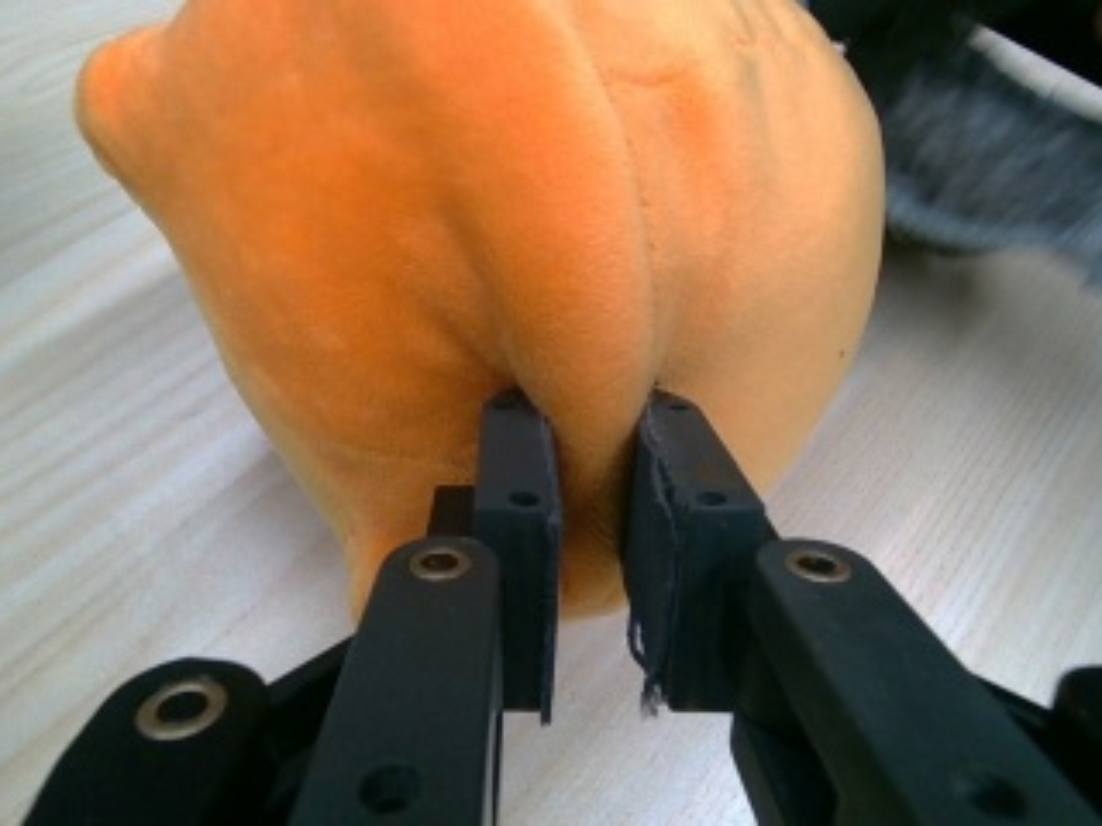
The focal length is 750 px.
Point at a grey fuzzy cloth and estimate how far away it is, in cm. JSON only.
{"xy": [1010, 173], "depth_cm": 16.1}
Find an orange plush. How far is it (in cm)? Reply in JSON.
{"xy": [487, 197], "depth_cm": 8.2}
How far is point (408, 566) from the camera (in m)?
0.07
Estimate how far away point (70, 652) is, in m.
0.15
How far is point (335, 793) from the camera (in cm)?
4.7
